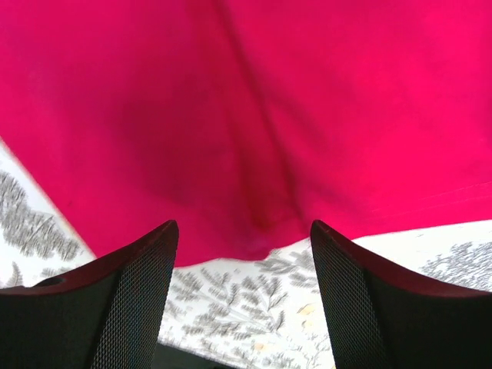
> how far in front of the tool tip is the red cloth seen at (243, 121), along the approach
1.4 in
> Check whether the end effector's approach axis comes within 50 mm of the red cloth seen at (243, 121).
yes
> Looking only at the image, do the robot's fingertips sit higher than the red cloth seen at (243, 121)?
no
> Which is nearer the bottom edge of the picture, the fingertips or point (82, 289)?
point (82, 289)
